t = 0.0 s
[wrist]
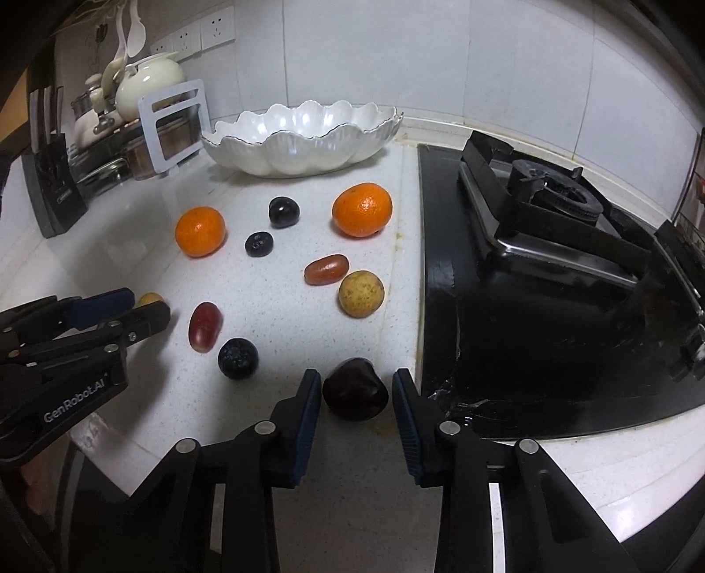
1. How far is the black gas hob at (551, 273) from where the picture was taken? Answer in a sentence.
The black gas hob at (551, 273) sits about 18.5 centimetres away.
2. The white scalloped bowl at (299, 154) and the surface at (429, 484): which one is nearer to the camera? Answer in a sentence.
I'd say the surface at (429, 484).
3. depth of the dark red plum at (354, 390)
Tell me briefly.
Approximately 10.6 centimetres.
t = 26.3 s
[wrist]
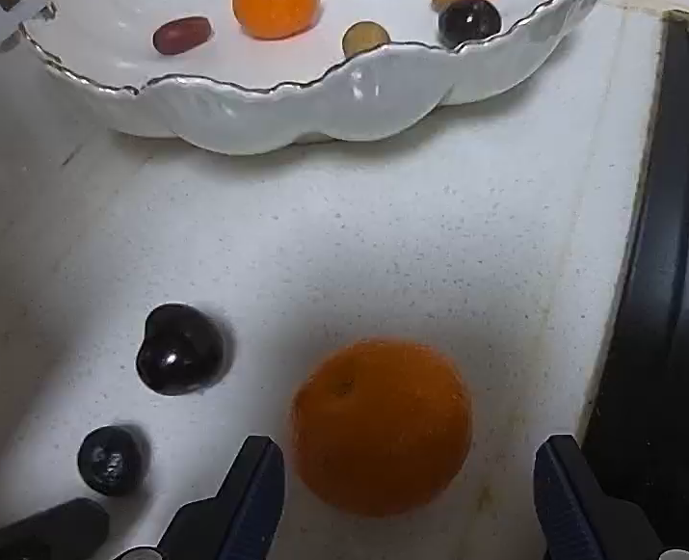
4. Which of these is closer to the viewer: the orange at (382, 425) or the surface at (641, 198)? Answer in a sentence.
The orange at (382, 425) is in front.
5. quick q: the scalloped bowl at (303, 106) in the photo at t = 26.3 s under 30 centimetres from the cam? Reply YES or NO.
YES.
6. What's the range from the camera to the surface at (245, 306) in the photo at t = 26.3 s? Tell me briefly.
Close to 20.2 centimetres.
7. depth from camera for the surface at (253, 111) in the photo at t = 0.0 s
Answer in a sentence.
That's 43.6 centimetres.
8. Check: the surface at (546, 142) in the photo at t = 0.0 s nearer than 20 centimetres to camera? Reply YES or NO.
NO.
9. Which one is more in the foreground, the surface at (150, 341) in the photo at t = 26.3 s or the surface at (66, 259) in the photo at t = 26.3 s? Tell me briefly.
the surface at (150, 341) in the photo at t = 26.3 s
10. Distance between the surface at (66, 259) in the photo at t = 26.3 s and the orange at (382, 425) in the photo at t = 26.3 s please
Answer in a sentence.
I'd say 16.7 centimetres.
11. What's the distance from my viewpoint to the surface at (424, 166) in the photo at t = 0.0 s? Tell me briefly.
Close to 32.2 centimetres.
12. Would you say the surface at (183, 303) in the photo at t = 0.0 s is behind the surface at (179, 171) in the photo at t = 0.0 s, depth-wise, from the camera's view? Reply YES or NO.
NO.
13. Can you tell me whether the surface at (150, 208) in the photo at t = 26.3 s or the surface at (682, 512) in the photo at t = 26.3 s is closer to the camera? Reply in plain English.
The surface at (682, 512) in the photo at t = 26.3 s, it seems.
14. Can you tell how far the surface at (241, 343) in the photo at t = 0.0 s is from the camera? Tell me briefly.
Approximately 13.2 centimetres.
